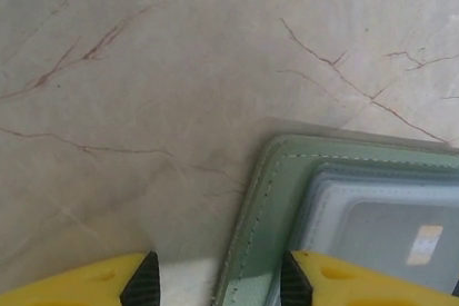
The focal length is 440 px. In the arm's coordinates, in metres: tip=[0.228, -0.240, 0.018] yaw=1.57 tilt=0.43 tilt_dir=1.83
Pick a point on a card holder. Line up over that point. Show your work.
Card holder: pixel (252, 240)
Where the gripper would land: (210, 261)
Error right in the picture ≈ 0.009 m
Error up in the picture ≈ 0.004 m
Picture right, in the arm's axes = (cos(yaw), sin(yaw)) = (cos(1.57), sin(1.57)) = (0.001, 1.000)
Picture up, in the arm's axes = (-sin(yaw), cos(yaw)) = (-1.000, 0.001)
Move = error right × picture right + error up × picture up = 0.009 × (0.001, 1.000) + 0.004 × (-1.000, 0.001) = (-0.004, 0.009) m
New position = tip + move = (0.228, -0.240) + (-0.004, 0.009) = (0.224, -0.231) m
Length of the move = √((-0.004)² + 0.009²) = 0.010 m
Lined up to begin with (within 0.02 m)? 0.010 < 0.02, so yes
